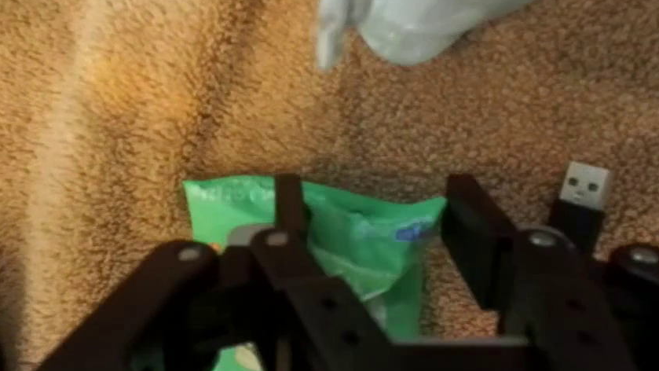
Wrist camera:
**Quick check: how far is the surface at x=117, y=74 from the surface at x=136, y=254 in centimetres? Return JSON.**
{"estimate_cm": 5.8}

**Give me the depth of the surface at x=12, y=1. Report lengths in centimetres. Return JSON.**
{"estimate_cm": 17.9}

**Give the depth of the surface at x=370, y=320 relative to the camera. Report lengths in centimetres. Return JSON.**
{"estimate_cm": 9.5}

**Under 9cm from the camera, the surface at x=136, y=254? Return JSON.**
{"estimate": false}

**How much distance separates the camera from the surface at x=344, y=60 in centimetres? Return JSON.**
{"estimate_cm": 18.3}

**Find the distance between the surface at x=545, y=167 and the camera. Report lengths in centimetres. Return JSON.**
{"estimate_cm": 18.7}

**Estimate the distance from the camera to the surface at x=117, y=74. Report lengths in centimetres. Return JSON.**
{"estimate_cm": 17.1}

